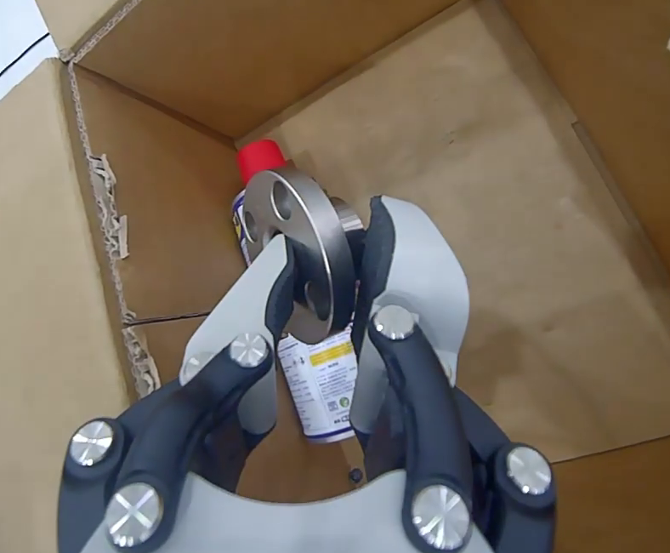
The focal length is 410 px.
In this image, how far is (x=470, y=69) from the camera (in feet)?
0.858

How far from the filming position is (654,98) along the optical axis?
14.4 cm

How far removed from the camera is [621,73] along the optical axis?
0.514ft

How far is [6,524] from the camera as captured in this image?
19.0 centimetres

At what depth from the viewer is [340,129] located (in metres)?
0.297

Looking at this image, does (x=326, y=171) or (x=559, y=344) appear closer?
(x=559, y=344)

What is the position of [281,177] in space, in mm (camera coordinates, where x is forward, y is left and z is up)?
(124, 17, 30)

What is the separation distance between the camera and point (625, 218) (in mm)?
232

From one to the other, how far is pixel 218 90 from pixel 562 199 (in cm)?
23.3

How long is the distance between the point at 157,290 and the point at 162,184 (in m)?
0.069

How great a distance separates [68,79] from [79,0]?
0.041 m

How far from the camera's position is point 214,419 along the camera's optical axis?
0.259 ft

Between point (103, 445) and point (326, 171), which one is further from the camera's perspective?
point (326, 171)

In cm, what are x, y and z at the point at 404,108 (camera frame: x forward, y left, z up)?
(27.8, -4.9, 11.8)

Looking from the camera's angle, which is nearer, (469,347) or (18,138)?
(18,138)

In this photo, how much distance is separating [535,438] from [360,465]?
0.115 meters

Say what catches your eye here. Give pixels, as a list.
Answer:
- red cap (262,158)

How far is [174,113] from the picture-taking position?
0.264m
